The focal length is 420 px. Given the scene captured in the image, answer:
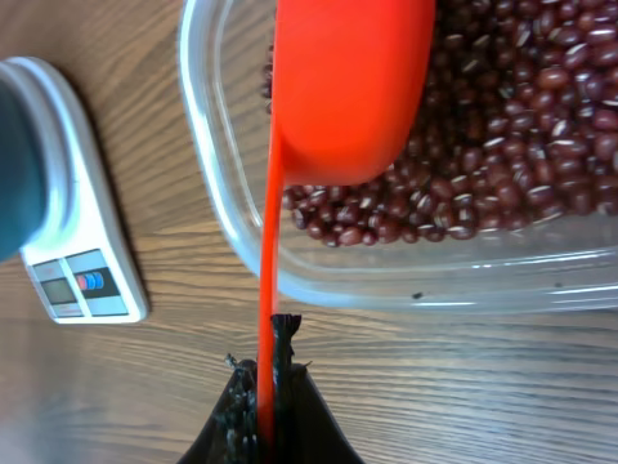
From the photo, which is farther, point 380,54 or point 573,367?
point 573,367

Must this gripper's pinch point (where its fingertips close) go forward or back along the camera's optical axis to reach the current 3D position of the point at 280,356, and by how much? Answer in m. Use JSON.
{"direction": "back", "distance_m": 0.017}

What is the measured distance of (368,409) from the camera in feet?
0.726

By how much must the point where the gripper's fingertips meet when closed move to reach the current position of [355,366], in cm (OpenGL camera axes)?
(3.0, -3.6, -12.5)

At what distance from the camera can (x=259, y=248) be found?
0.458 ft

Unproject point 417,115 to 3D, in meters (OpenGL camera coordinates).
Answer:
(0.036, 0.039, -0.142)

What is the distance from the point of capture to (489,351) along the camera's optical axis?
0.179 metres

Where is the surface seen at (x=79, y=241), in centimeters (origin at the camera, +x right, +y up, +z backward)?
(-17.6, -0.7, -30.9)

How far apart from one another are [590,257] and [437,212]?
45 mm

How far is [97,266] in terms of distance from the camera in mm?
307

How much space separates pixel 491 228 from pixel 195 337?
0.744 ft

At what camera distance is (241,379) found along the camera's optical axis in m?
0.078

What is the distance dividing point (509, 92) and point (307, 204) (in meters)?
0.074

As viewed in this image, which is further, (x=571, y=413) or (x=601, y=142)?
(x=571, y=413)

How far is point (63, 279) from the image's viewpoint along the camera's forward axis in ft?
1.128

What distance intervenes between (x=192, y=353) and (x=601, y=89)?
0.275m

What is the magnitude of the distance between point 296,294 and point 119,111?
22.3 cm

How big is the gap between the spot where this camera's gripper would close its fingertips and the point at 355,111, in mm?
64

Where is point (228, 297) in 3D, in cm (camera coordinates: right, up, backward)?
(-5.1, -4.1, -26.2)

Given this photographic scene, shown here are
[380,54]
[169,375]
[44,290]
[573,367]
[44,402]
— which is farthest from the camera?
[44,402]

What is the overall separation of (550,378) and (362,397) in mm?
90

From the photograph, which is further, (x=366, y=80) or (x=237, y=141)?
(x=237, y=141)

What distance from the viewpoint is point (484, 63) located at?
0.440ft

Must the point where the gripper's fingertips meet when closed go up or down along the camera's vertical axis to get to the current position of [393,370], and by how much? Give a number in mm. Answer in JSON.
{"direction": "down", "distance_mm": 33}

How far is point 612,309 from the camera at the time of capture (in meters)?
0.152

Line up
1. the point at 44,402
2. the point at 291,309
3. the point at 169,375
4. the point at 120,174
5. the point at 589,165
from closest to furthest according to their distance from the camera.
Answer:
1. the point at 589,165
2. the point at 291,309
3. the point at 120,174
4. the point at 169,375
5. the point at 44,402

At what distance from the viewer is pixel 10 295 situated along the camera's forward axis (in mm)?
486
